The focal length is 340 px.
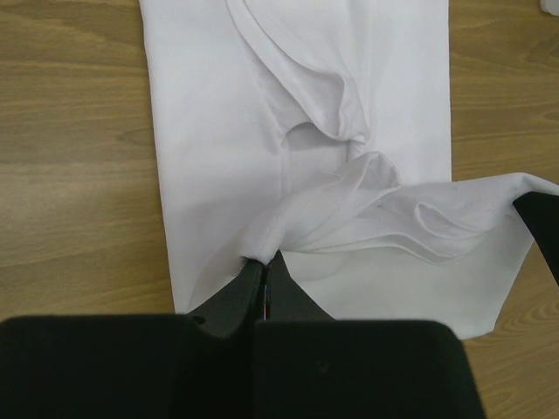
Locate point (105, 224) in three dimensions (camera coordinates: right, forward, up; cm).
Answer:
(-10.9, 21.0, -0.7)

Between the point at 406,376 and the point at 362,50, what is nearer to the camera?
the point at 406,376

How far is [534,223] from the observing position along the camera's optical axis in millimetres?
195

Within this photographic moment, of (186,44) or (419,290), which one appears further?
(419,290)

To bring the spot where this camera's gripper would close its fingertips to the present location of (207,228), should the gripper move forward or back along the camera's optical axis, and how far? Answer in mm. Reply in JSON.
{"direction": "forward", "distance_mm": 84}

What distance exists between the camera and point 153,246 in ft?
0.725

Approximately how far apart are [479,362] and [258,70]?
13.57 inches

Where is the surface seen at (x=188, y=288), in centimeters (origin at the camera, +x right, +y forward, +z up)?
(-6.3, 23.0, -5.0)

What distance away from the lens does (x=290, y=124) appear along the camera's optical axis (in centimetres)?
24.3

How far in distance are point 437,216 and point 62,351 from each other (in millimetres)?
190

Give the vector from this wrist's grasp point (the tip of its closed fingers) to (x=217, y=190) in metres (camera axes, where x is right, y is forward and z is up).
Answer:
(-0.038, 0.085, 0.034)

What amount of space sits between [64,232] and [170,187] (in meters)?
0.067

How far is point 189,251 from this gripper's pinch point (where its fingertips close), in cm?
9.7

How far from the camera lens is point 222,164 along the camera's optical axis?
234mm

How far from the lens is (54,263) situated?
0.201 meters

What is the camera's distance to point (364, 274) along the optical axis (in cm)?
25.1

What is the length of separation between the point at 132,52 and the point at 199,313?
0.638ft

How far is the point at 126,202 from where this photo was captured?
0.701 feet

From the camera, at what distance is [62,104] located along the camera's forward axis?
19.8 centimetres

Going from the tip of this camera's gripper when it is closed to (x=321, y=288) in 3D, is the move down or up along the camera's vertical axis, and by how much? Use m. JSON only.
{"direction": "down", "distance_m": 0.036}

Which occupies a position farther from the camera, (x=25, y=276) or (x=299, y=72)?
(x=299, y=72)

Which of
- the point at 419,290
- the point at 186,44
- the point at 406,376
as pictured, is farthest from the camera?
the point at 419,290

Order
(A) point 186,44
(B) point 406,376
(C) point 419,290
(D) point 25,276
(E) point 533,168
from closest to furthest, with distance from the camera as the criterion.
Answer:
(B) point 406,376, (D) point 25,276, (A) point 186,44, (C) point 419,290, (E) point 533,168

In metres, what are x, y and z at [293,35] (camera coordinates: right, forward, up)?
(0.009, 0.244, 0.128)

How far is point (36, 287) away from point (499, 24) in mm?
437

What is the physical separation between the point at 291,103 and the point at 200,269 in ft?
0.430

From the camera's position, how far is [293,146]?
253mm
